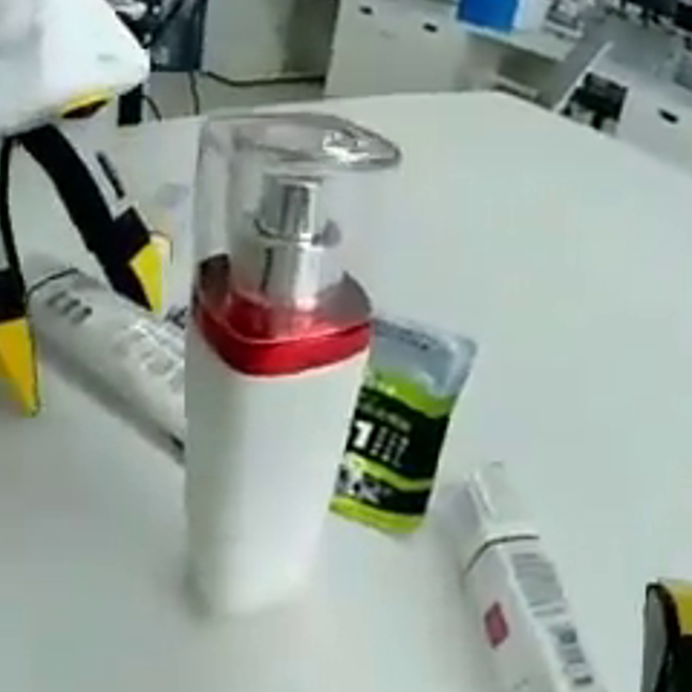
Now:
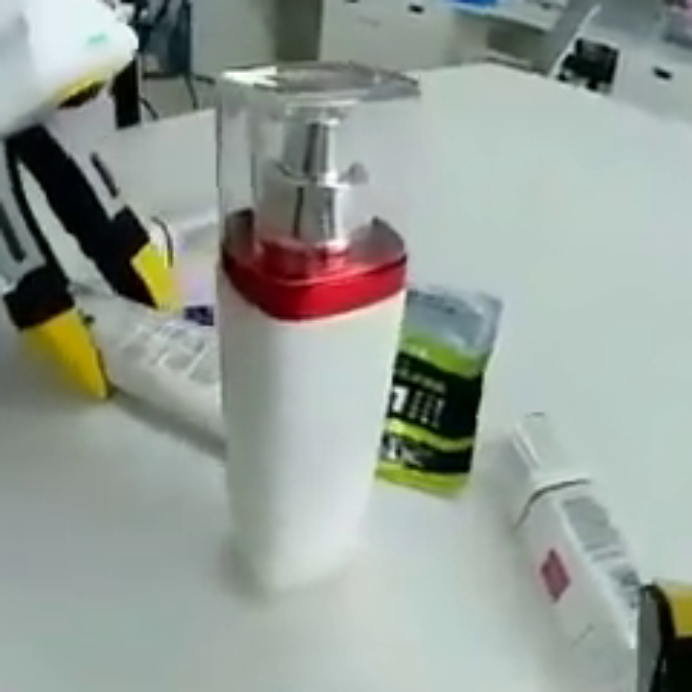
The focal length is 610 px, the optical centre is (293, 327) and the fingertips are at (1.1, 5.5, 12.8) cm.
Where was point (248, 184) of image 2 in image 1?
[225, 232]
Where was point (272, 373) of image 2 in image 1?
[232, 417]
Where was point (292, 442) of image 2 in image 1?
[248, 481]
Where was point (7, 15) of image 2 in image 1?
[22, 21]
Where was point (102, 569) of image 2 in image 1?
[61, 574]
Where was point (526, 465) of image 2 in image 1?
[479, 515]
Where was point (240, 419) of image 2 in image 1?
[200, 454]
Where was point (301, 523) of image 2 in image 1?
[254, 553]
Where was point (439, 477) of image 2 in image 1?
[395, 516]
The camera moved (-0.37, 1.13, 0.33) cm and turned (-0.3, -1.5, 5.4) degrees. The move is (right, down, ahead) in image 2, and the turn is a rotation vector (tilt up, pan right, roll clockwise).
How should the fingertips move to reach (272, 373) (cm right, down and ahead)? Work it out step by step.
Same point in image 1: (232, 417)
Lens distortion: small
Corrected for the turn = (232, 417) rotated by (0.3, 1.5, -5.4) degrees = (257, 418)
Disparity in y = 418 - 373 = 45 px
Pixels from centre = 418 - 327 = 91 px
Depth = (focal length × move down - pixels from centre × move ahead) / disparity = (610 × 1.13 - 91 × 0.33) / 45 = (689.3 - 30.03) / 45 = 659.27 / 45 = 14.7 cm
Right of the camera = (x - centre x) × depth / focal length = (272 - 293) × 14.7 / 610 = -0.5 cm
Down from the camera = (y - centre y) × depth / focal length = (373 - 327) × 14.7 / 610 = 1.1 cm
Offset = (right, down, depth) - fingertips = (-0.5, 1.1, 14.7) - (1.1, 5.5, 12.8) = (-1.6, -4.4, 1.9) cm
Between the fingers? no
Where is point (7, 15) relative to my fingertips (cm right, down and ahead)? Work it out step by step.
Same point in image 1: (22, 21)
Lens distortion: too large to triangulate
Depth by eye ≈ 17.5 cm
Right of the camera ≈ -9.9 cm
Down from the camera ≈ -10.8 cm
Offset = (right, down, depth) - fingertips = (-9.9, -10.8, 17.5) - (1.1, 5.5, 12.8) = (-11.0, -16.3, 4.7) cm
Between the fingers? no
